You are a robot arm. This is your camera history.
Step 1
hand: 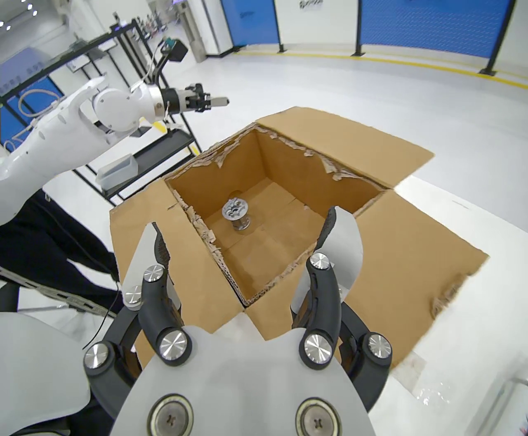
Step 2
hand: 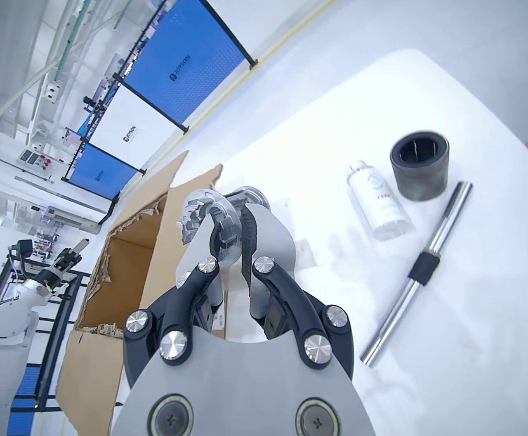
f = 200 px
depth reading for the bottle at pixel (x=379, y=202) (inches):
9.1
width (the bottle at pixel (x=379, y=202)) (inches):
1.8
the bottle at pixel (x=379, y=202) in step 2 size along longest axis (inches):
4.4
